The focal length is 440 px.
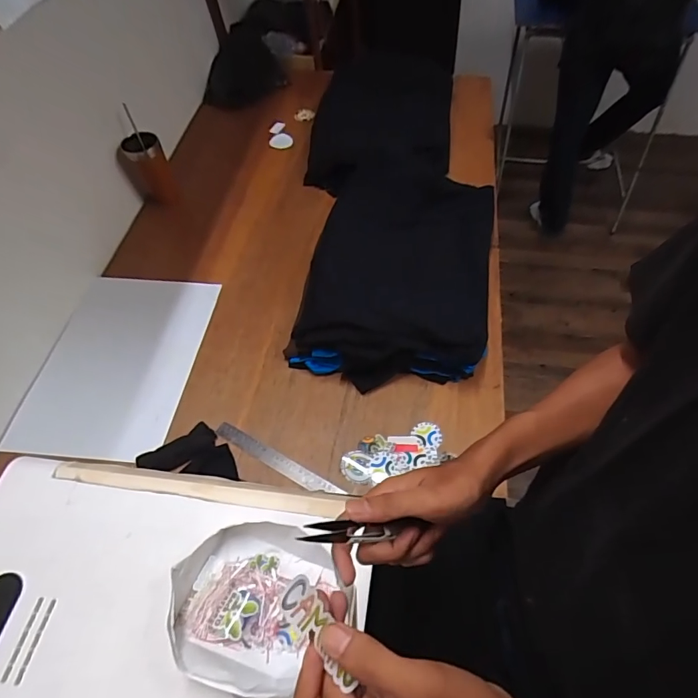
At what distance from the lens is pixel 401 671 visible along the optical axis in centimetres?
22.2

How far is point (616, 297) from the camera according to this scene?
1935 mm

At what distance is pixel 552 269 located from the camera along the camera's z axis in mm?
2052

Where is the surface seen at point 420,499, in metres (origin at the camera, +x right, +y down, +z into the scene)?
(0.056, 0.116, 0.324)

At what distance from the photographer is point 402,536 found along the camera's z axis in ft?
1.13

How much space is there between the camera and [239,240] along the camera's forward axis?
1.09 m

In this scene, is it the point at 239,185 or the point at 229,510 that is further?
the point at 239,185

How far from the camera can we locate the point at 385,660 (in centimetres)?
22.7

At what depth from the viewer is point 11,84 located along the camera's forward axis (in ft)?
2.97

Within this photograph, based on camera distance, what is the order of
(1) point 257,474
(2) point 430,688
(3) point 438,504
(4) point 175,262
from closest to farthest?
(2) point 430,688
(3) point 438,504
(1) point 257,474
(4) point 175,262

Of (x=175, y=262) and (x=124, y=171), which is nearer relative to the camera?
(x=124, y=171)

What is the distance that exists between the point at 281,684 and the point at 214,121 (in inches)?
52.62

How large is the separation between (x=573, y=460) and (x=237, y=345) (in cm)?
68.5

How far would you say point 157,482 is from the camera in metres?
0.59

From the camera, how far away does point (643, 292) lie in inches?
14.73

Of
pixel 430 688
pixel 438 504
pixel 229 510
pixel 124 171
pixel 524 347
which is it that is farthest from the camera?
pixel 524 347

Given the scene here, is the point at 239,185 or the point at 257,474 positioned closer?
the point at 257,474

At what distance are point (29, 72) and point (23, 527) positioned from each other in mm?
826

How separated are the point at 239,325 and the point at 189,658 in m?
0.62

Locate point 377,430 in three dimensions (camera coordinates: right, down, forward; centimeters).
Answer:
(5.7, 15.3, 80.5)

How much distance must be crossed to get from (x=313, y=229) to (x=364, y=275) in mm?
237

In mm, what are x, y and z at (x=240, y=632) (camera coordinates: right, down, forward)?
(-117, 313, 473)

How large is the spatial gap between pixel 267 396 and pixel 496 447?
21.78 inches
